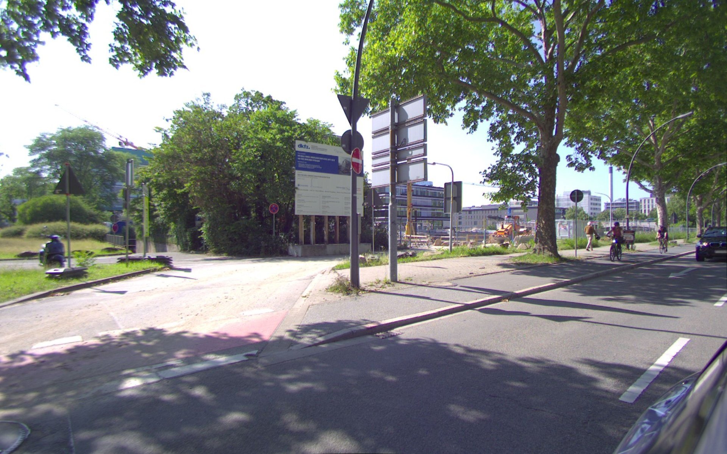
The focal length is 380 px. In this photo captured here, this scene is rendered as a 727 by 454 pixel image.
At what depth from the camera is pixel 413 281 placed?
32.4 ft

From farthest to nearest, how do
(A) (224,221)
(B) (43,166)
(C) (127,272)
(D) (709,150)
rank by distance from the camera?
(B) (43,166) > (D) (709,150) > (A) (224,221) > (C) (127,272)

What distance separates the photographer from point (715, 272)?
13022 millimetres

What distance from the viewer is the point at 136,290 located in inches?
336

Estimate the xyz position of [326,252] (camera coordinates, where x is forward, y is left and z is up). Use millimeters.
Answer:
(22378, 1933, -1726)

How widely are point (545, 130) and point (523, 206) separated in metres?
3.38

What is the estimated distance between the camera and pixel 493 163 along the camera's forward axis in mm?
15032

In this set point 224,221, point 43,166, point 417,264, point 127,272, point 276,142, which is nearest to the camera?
point 127,272

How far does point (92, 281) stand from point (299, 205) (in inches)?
527

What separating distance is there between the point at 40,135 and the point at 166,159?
2799 inches

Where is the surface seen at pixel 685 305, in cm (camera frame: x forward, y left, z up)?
(745, -649, -158)

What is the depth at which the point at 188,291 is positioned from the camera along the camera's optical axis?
8.27m

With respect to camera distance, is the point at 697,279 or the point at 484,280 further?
the point at 697,279

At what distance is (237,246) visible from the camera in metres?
23.2

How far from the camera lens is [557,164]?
645 inches

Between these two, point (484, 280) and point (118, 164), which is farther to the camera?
point (118, 164)

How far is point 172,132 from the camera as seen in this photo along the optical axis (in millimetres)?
20977

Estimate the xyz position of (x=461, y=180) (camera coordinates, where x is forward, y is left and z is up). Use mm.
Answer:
(18255, -5013, 1988)

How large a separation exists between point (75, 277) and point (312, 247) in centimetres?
1301

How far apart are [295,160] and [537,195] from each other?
13.2m

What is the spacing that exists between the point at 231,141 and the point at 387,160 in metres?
15.0

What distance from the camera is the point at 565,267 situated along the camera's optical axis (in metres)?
13.4

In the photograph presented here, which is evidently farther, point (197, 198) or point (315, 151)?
point (197, 198)
